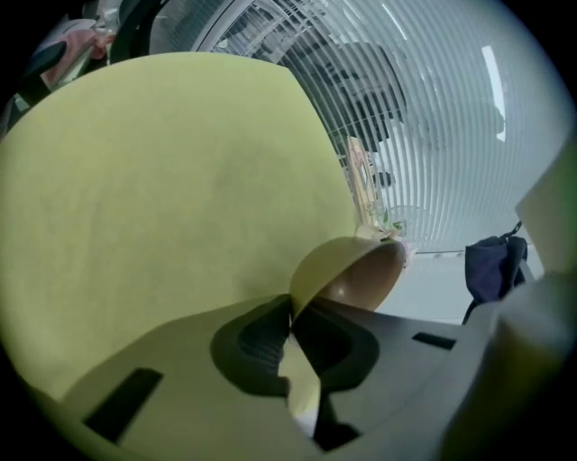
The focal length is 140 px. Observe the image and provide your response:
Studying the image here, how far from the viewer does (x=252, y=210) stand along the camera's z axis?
0.14 metres

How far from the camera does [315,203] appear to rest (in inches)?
9.15

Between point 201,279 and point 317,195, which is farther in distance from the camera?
point 317,195

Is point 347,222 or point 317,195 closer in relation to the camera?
point 317,195

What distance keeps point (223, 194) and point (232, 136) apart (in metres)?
0.07

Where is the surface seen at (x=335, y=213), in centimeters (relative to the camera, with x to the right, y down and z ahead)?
(10.5, -3.5, 30.0)

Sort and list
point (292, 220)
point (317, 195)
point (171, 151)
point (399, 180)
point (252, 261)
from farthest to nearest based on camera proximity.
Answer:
point (399, 180) > point (317, 195) > point (292, 220) > point (252, 261) > point (171, 151)

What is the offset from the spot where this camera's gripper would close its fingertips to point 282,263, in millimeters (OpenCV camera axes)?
(-17, -11, 56)

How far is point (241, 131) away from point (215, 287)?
15.9cm

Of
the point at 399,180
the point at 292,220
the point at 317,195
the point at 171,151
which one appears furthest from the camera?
the point at 399,180

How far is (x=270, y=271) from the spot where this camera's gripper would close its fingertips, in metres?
0.05

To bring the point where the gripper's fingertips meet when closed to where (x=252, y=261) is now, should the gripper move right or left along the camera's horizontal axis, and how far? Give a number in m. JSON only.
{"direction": "left", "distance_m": 0.045}

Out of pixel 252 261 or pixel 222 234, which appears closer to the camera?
pixel 222 234

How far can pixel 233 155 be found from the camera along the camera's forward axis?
0.12 meters

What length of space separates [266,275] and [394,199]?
0.47 metres

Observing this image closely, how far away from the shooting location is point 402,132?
24.6 cm

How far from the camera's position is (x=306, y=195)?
215mm

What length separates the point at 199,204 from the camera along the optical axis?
0.316 ft

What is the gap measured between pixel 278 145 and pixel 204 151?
0.344 feet

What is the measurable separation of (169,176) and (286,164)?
0.14m

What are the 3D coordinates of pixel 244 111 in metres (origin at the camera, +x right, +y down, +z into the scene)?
(-0.054, -0.142, 0.128)

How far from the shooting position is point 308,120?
0.25 meters

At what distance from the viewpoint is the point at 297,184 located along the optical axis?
7.76 inches

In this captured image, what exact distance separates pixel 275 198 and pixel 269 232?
0.04 meters

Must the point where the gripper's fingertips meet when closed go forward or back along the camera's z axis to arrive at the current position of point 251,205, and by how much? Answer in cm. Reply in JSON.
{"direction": "forward", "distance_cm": 2.6}

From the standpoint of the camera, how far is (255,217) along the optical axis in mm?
139

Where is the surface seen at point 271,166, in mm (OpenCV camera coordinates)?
(-22, -79, 159)
